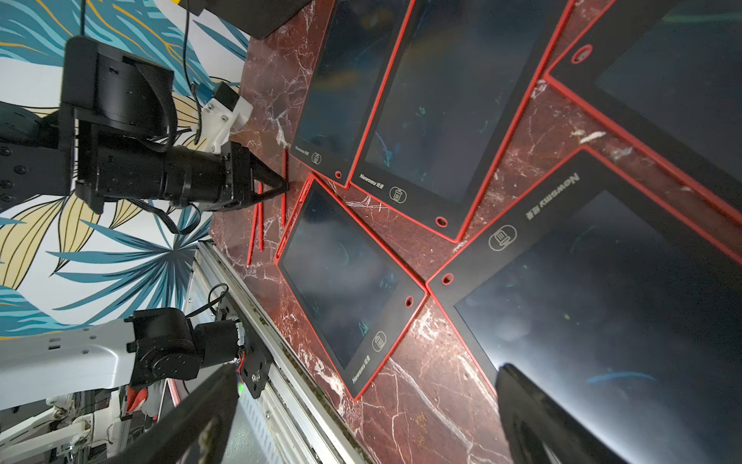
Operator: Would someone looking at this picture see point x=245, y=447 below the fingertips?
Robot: yes
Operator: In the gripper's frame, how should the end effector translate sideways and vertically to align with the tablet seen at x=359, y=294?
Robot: left by 0.3 inches and down by 3.8 inches
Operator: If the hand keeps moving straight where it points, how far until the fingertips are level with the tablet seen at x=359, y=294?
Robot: 6.2 inches
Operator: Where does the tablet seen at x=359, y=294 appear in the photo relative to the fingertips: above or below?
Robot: above
